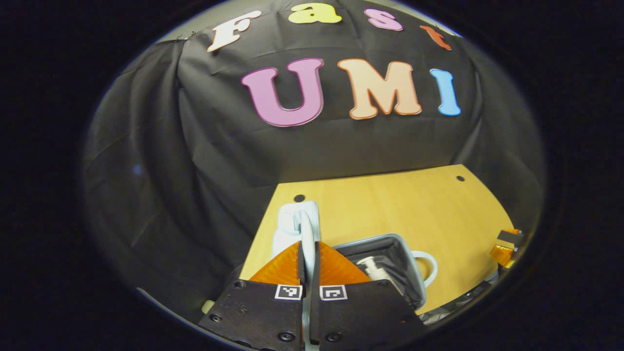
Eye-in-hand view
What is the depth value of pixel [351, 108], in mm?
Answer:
Approx. 534 millimeters
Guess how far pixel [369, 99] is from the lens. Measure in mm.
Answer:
Approx. 502 millimeters
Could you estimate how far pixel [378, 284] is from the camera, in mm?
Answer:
Approx. 61 millimeters
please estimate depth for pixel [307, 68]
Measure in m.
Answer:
Approx. 0.427 meters
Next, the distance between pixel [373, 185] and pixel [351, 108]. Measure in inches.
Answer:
Approx. 15.4 inches
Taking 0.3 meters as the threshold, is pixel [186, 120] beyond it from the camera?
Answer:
Yes
